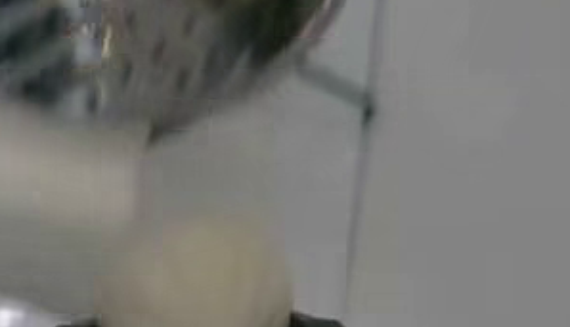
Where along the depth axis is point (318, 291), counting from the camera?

55.9 centimeters

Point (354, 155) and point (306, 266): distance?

11.4 centimeters

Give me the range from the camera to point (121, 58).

33.4 centimeters

